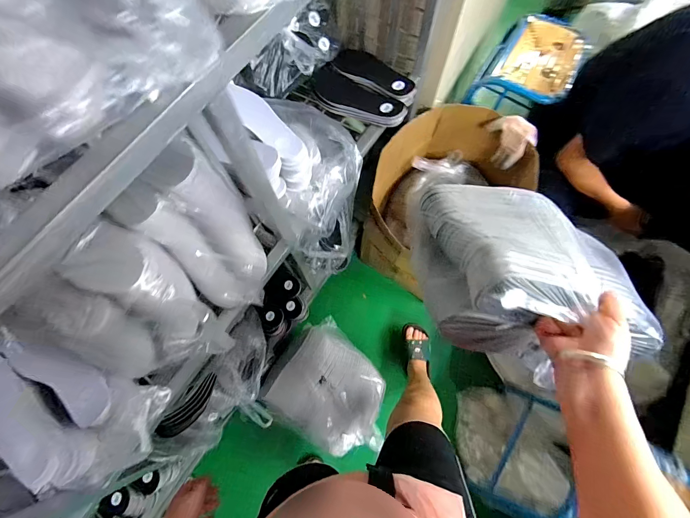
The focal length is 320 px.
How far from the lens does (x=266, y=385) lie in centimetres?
93.8

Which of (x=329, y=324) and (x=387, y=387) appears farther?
(x=387, y=387)

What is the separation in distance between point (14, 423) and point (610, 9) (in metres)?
2.055

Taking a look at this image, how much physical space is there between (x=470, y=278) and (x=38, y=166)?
1.378 feet

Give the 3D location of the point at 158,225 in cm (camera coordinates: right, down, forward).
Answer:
(-24.3, -4.3, 41.8)

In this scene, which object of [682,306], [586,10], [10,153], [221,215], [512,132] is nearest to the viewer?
[10,153]

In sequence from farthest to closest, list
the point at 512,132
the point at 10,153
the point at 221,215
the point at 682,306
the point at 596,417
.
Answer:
the point at 682,306 > the point at 512,132 > the point at 221,215 > the point at 596,417 > the point at 10,153

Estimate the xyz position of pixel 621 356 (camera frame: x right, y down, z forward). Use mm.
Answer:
(266, 94, 310)

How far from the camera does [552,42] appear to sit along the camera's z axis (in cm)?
97.2

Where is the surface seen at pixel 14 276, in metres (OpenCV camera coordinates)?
(-0.235, 0.012, 0.230)

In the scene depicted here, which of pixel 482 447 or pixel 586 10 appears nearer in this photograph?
pixel 482 447

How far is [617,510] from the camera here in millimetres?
266

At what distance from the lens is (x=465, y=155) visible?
1090 mm

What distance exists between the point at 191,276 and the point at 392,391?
867mm

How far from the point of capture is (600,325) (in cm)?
31.9

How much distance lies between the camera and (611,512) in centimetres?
26.9

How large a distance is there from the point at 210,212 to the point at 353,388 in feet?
2.091

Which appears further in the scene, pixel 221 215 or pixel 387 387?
pixel 387 387

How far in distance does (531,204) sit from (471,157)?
65.9cm

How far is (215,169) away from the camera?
0.456m

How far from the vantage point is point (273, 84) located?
74.4cm

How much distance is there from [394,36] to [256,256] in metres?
0.612

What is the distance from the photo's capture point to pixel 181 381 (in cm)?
57.5
